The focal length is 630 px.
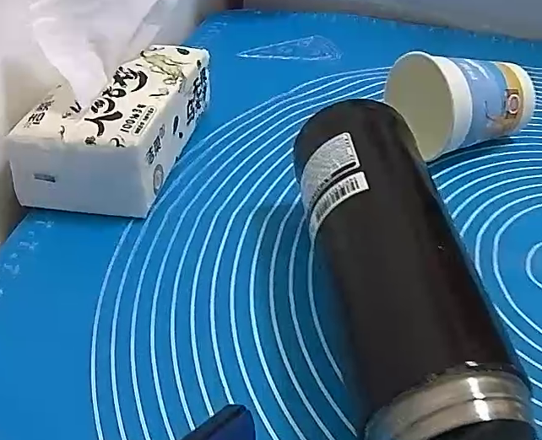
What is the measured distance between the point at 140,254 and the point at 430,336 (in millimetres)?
186

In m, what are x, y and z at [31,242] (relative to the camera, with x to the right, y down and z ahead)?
(-0.143, 0.011, 0.354)

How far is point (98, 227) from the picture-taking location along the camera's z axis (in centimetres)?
36.3

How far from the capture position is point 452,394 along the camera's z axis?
0.19m

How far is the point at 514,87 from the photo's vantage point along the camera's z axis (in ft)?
1.28

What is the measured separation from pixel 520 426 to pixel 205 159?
27.8 cm

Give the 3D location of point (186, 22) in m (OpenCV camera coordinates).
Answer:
(-0.089, -0.192, 0.597)

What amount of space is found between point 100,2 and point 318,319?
233 mm

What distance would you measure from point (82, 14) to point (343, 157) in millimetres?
192

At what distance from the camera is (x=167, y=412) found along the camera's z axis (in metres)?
0.26

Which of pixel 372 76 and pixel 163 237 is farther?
pixel 372 76

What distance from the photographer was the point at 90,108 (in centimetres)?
35.4

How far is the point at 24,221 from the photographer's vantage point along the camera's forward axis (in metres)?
0.37

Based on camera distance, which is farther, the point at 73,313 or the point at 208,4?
the point at 208,4

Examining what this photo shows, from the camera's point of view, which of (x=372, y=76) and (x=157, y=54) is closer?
(x=157, y=54)

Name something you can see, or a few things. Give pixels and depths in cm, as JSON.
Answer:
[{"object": "blue-and-white paper cup", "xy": [459, 104], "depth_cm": 36.1}, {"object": "black thermos", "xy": [409, 290], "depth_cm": 22.4}, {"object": "tissue box", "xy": [113, 130], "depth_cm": 34.0}]

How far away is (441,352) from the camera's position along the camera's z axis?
0.655 feet

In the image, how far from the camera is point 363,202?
26.5 centimetres
